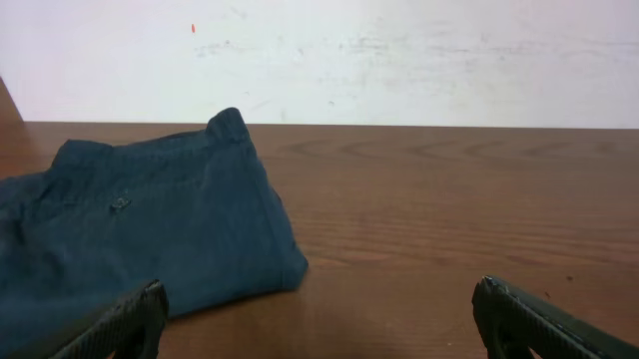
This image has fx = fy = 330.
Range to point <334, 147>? 534 mm
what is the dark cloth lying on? it's lying on a brown wood-grain surface.
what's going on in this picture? a dark blue piece of fabric lies partly folded on a brown wood-grain surface with a whitish wall or panel behind it, and dark gripper tips show at the bottom edge.
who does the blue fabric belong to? can't tell from the photo.
